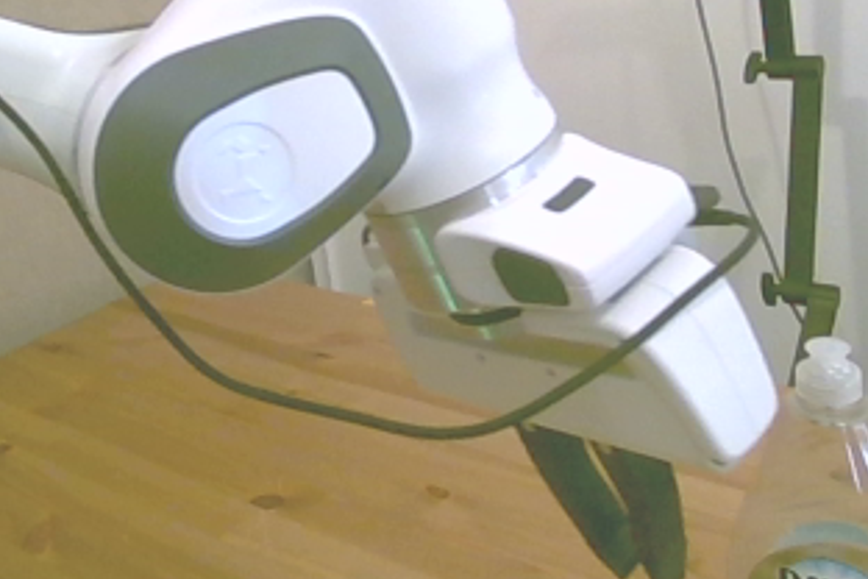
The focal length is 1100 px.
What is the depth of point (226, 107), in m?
0.35
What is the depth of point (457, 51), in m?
0.39
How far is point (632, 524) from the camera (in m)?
0.47
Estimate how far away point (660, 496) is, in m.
0.46
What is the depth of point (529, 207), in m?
0.40
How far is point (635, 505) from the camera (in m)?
0.46
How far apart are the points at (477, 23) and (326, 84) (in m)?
0.07
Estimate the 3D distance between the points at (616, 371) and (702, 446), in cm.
3.9
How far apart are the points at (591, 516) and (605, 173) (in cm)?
18.0
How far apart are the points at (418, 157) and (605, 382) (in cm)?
11.2
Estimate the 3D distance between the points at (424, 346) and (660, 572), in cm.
13.9
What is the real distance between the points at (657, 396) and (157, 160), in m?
0.20
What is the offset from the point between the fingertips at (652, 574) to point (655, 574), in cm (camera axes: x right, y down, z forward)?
-0.5, -0.9, -2.4
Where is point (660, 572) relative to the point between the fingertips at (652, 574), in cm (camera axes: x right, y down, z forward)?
-0.4, -1.2, -2.9
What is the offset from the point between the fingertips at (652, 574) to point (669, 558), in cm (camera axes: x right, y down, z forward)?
0.0, -1.8, -2.7
